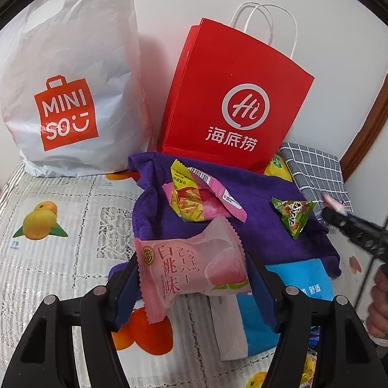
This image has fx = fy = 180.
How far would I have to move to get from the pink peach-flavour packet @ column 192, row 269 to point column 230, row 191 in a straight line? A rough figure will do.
about 0.25 m
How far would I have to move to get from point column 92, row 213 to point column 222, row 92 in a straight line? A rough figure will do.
about 0.25 m
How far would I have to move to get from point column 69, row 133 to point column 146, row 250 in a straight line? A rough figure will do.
about 0.21 m
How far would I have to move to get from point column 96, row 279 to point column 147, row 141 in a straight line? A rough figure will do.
about 0.23 m
